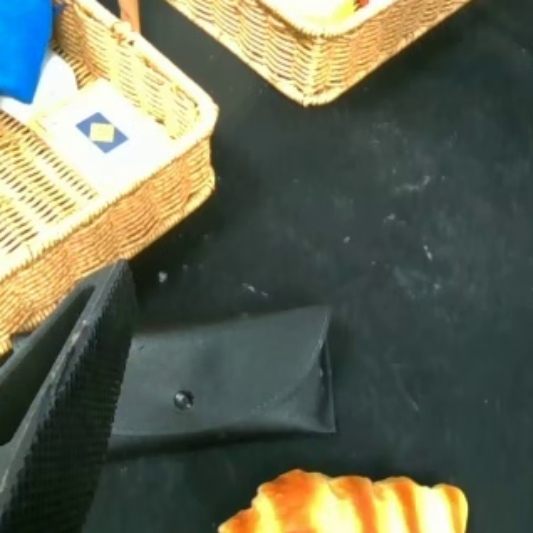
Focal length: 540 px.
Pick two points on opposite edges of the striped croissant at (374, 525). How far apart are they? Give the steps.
Physical size ≈ 12.3 cm
Endpoints: (221, 528), (465, 524)
Size in the image = √((465 − 221)² + (528 − 524)²) = 244 px
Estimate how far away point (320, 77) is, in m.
0.406
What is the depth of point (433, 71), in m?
0.460
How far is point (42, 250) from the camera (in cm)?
27.2
